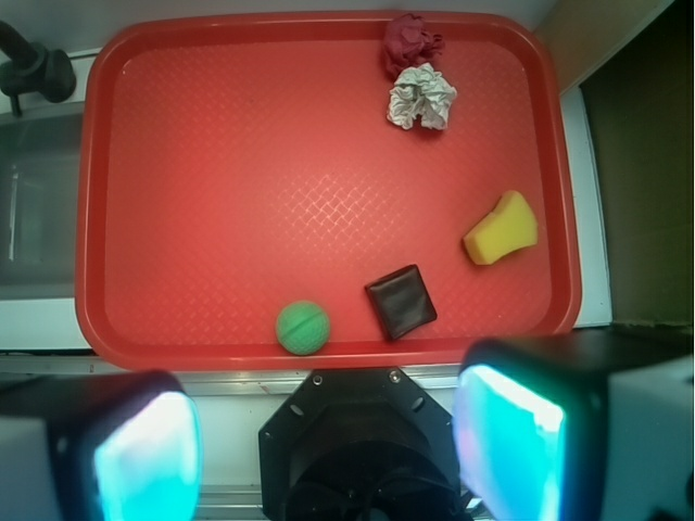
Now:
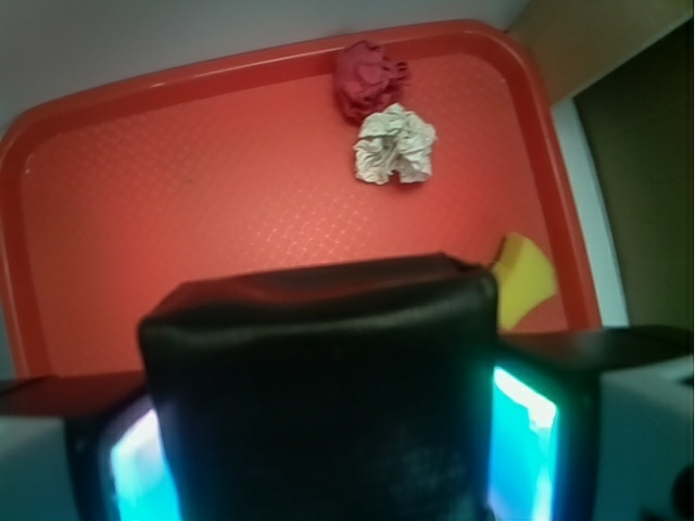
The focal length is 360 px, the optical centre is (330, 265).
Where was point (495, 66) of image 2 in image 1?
[517, 57]
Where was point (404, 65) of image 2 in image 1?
[439, 37]
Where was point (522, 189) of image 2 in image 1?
[526, 158]
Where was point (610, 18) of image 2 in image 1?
[607, 15]
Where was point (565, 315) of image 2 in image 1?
[549, 270]
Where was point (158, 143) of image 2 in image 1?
[232, 69]
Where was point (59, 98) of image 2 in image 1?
[162, 21]
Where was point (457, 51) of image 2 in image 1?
[487, 40]
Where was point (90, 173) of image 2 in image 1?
[174, 82]
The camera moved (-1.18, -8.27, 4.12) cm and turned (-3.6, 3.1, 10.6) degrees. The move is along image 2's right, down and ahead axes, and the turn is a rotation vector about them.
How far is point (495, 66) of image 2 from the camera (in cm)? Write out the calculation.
Match in image 1: (517, 57)
Lens distortion: too large to triangulate
Estimated depth ≈ 26.1 cm
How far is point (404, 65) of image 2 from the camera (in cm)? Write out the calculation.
Match in image 1: (439, 37)
Lens distortion: too large to triangulate
Estimated depth ≈ 22.9 cm
